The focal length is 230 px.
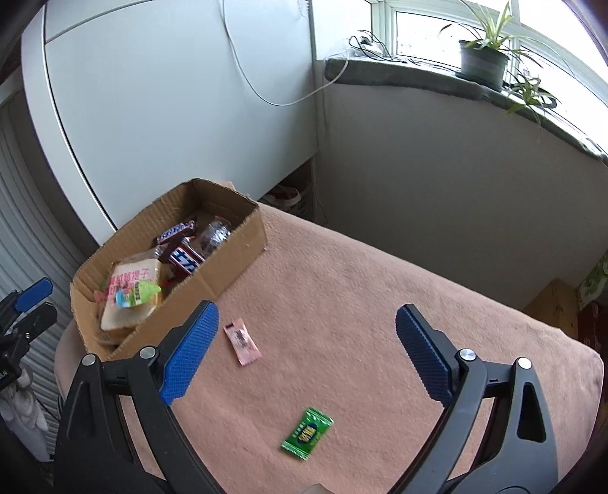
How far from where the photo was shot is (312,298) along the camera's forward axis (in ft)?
0.811

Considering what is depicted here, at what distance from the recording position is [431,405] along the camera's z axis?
15.4 centimetres

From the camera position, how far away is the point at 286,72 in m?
0.478

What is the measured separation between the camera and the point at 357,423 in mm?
154

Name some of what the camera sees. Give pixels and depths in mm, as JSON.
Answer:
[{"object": "cardboard box", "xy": [236, 262], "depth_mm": 256}, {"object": "pinkish-brown cloth", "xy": [380, 289], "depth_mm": 248}, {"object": "green candy", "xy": [307, 433], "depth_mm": 147}, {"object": "pink sachet", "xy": [242, 341], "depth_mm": 212}, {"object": "wrapped bread slice", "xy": [121, 318], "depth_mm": 184}, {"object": "white panel", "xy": [171, 94], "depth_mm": 286}]

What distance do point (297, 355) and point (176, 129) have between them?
0.391 m

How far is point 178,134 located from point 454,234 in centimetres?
76.1

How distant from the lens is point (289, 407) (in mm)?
170

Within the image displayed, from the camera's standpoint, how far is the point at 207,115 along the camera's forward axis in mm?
369

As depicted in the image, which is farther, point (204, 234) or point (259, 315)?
point (204, 234)

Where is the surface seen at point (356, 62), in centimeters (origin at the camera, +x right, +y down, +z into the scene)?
(13.4, -46.4, 47.4)

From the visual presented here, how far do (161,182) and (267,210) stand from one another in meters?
0.203

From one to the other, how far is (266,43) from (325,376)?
607 millimetres

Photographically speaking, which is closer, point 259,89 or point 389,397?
point 389,397

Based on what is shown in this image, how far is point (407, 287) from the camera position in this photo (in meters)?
0.245

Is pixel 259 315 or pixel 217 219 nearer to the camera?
pixel 259 315

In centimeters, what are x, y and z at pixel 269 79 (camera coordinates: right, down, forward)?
(-8.4, -37.2, 44.7)

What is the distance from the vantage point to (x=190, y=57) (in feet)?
0.894
